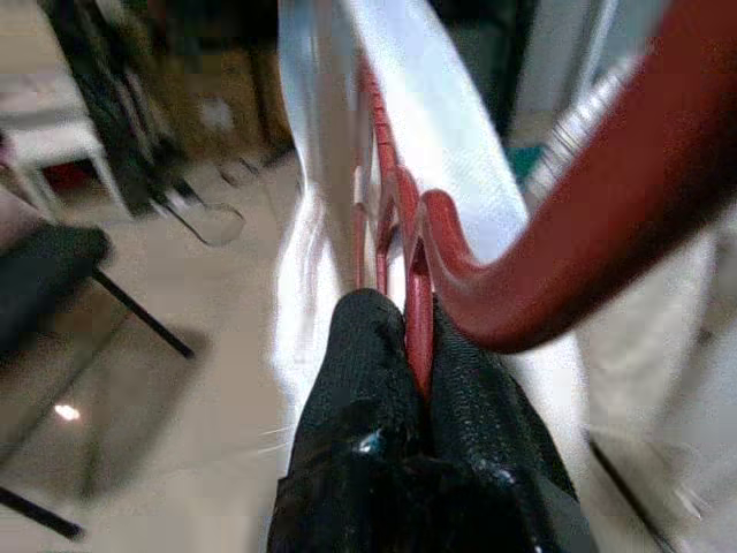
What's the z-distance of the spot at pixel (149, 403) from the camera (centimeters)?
It's roughly 97.2 cm from the lens.
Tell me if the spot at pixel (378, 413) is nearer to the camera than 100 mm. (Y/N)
Y
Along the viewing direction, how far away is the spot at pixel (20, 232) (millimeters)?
Around 875 mm.
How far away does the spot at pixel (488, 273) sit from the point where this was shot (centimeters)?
6.2 cm from the camera.
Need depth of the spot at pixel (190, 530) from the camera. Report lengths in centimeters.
About 80.8 cm from the camera.
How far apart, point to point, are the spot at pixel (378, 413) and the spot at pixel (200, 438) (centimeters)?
~96.4 cm
